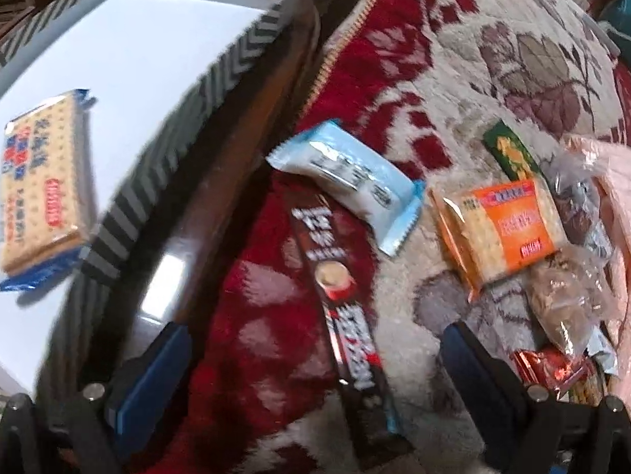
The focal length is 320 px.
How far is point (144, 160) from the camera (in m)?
0.11
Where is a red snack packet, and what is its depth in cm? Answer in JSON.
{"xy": [549, 367], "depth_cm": 14.2}
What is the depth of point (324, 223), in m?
0.17
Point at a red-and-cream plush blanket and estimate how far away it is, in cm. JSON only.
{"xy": [457, 42], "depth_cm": 27.7}
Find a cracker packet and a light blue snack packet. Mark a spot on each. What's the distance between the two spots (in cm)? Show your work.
Cracker packet: at (494, 231), depth: about 16.9 cm
Light blue snack packet: at (349, 170), depth: about 16.7 cm
Gap in the image plane: about 9.6 cm
Depth gap = 16.9 - 16.7 = 0.2 cm
Total distance = sqrt(gap in the image plane^2 + depth gap^2) = sqrt(9.6^2 + 0.2^2) = 9.6 cm
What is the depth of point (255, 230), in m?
0.17
